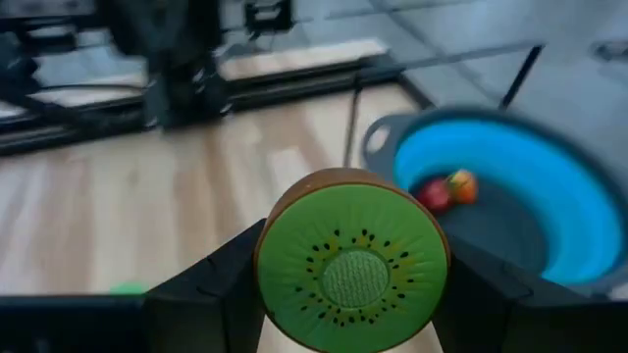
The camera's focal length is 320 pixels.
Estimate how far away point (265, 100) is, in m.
0.530
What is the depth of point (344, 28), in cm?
275.1
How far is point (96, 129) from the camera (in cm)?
46.5
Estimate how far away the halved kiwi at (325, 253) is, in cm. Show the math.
Actual size ≈ 4.8 cm
Edges: (266, 223), (435, 308)
Size in pixels = √((435 - 266)² + (308 - 223)²) = 189 px
Depth = focal length × actual size / size in pixels = 320 × 4.8 / 189 = 8.1 cm
